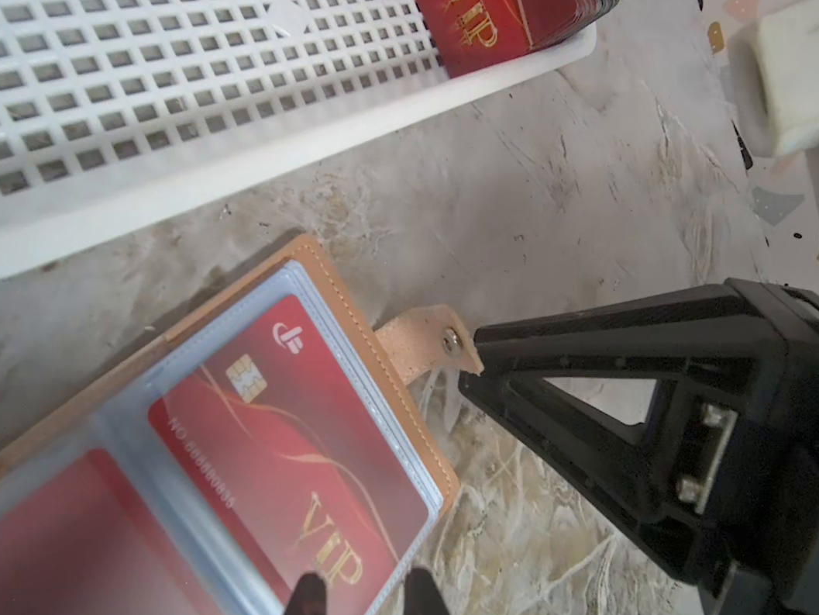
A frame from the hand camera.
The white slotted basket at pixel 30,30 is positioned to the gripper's left.
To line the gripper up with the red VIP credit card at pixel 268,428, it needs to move 2.7 cm left.
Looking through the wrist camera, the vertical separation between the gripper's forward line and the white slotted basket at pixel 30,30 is 8.6 cm up.
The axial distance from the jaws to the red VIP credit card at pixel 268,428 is 5.2 cm.
